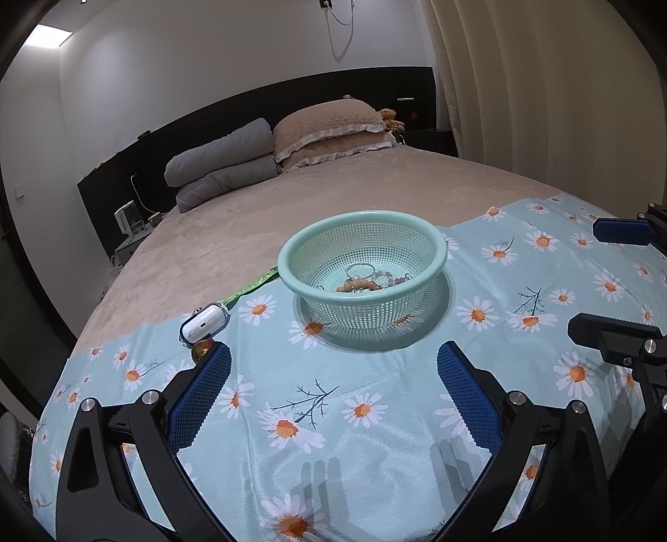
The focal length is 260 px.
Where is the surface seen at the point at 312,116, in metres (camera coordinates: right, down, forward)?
(-0.120, -0.879, 1.276)

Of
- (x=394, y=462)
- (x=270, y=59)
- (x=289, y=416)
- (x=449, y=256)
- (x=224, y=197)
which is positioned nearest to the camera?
(x=394, y=462)

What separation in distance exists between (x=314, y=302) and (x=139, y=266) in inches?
30.39

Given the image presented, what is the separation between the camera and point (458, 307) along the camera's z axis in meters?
0.294

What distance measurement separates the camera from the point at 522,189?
0.569 metres

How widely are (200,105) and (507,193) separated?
1.858 meters

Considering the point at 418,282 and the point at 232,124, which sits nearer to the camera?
the point at 418,282

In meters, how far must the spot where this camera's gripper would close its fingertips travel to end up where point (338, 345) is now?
0.165

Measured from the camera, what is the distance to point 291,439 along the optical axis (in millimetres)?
199

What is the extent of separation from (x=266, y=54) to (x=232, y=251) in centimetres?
165.0

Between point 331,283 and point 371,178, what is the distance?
0.562 metres

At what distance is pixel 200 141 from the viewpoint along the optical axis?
1.431 metres

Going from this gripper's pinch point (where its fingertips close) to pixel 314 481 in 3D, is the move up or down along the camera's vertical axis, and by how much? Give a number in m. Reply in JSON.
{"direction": "down", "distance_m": 0.141}

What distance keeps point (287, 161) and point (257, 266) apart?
3.473ft

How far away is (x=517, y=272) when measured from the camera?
307 millimetres

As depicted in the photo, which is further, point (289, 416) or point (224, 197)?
point (224, 197)

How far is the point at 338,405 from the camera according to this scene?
0.226 metres

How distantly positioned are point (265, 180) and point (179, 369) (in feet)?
3.910

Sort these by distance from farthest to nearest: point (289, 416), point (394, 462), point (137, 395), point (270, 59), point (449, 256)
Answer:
point (270, 59), point (449, 256), point (137, 395), point (289, 416), point (394, 462)

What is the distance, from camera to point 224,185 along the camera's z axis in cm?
123.4

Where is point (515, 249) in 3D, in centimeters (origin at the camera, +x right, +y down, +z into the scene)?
(29.7, -3.4, 34.3)

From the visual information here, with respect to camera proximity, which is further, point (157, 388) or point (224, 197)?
point (224, 197)

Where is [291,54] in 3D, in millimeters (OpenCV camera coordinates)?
(-295, -1523, 1315)

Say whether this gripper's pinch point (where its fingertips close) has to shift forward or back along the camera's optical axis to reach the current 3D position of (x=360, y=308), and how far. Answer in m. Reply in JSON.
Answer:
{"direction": "forward", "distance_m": 0.120}

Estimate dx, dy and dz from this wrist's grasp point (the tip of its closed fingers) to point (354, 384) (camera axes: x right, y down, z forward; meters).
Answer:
(0.022, 0.080, 0.112)

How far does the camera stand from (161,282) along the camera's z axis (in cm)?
54.7

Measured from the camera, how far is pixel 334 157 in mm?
1339
